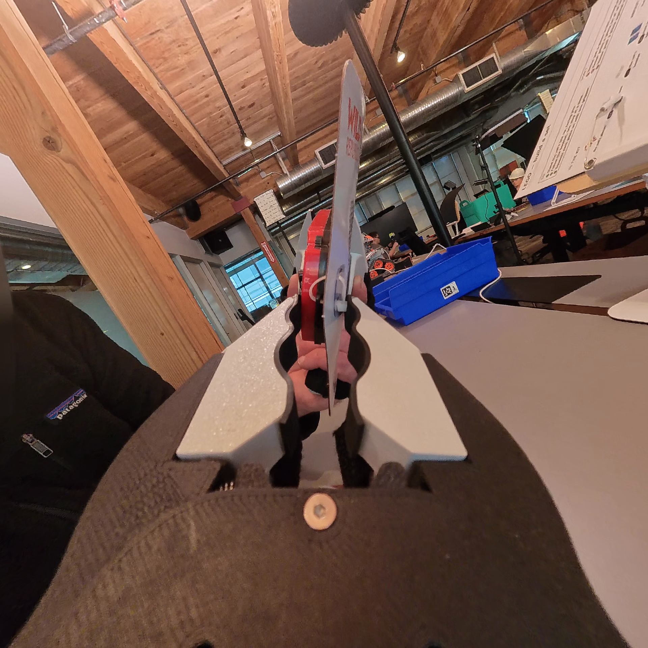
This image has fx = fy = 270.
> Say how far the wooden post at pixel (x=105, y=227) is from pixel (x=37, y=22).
224 centimeters
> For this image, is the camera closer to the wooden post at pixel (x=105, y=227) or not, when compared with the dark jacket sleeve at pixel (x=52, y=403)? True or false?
False
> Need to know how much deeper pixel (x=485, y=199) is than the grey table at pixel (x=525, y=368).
244 centimeters
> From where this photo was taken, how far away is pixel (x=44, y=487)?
25 centimeters
